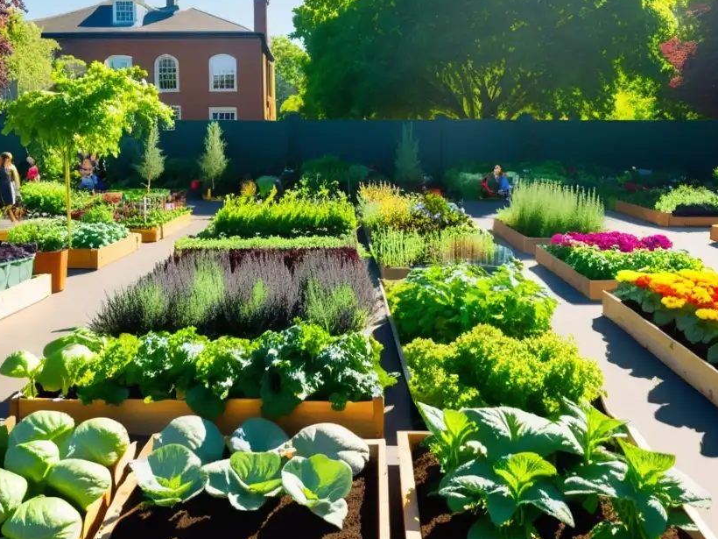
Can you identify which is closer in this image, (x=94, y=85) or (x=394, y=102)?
(x=94, y=85)

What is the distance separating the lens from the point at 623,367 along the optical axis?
6254mm

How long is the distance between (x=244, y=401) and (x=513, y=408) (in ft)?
5.22

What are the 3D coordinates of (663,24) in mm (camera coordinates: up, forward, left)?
(8513, 29445, -10604)

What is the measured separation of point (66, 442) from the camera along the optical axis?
3.68 m

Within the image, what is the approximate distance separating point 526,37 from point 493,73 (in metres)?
3.89

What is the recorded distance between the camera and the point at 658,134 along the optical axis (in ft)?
85.8

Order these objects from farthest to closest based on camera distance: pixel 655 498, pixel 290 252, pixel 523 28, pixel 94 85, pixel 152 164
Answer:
pixel 523 28, pixel 152 164, pixel 94 85, pixel 290 252, pixel 655 498

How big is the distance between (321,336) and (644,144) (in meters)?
23.9

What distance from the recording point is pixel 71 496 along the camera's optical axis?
3.26 metres

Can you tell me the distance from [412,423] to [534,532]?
199cm

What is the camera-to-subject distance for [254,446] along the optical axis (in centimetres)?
374

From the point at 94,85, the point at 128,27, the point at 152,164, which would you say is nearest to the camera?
the point at 94,85

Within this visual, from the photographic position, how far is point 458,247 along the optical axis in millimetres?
9696

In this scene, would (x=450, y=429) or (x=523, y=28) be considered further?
(x=523, y=28)

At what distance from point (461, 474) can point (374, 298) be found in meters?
4.04

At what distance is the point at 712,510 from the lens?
387cm

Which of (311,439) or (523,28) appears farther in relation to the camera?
(523,28)

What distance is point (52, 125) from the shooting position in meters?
10.9

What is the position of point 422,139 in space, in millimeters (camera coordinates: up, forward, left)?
(3991, 25953, -1955)

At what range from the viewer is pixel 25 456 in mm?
3319

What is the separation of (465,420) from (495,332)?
1.82 meters

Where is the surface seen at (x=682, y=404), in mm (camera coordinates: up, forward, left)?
(-863, 5382, -2069)
